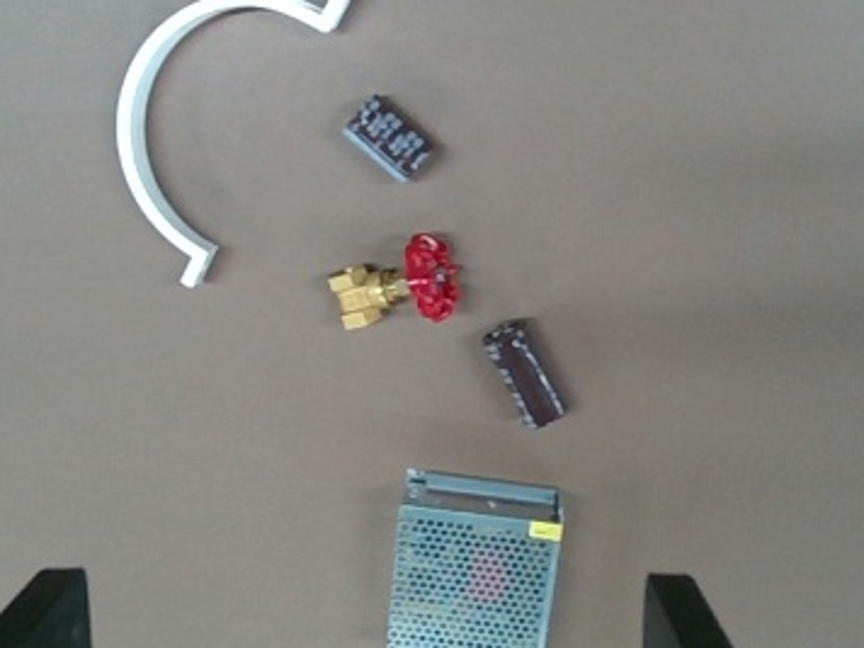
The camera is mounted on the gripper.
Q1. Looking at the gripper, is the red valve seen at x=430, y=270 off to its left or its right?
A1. right

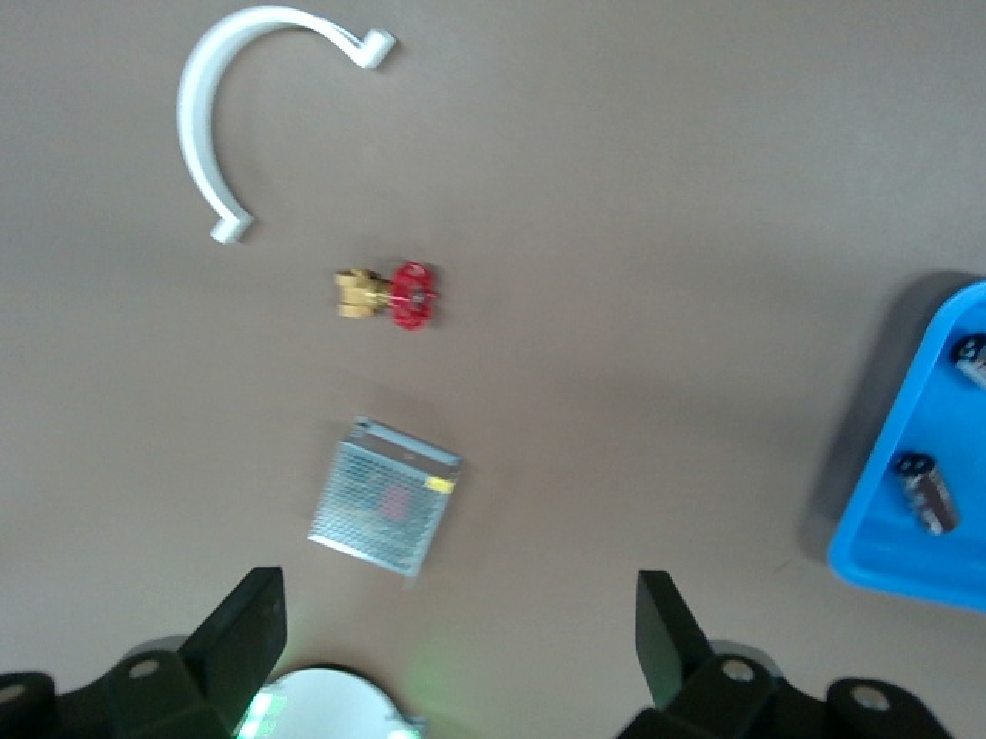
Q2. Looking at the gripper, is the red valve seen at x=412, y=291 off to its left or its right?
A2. left

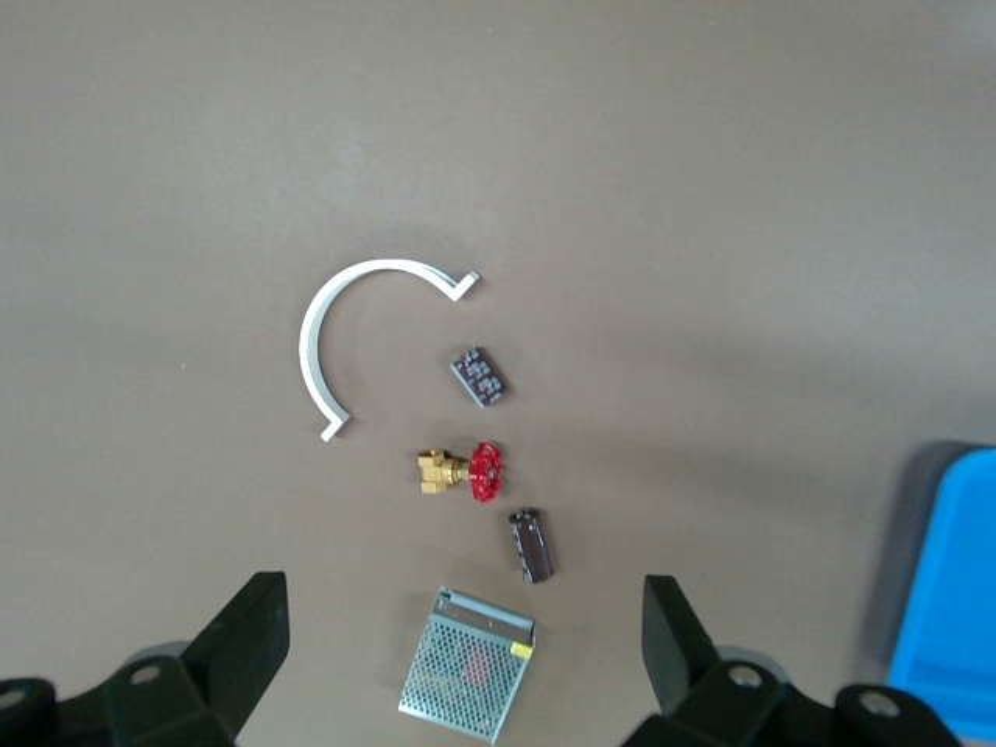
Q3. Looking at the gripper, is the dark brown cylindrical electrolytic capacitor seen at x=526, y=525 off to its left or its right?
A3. right

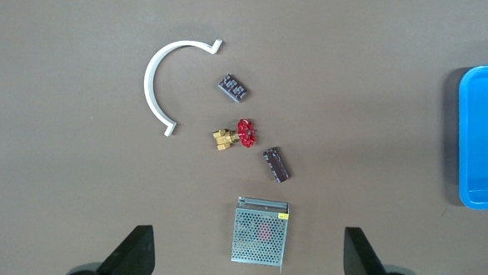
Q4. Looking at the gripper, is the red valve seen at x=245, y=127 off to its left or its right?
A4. left

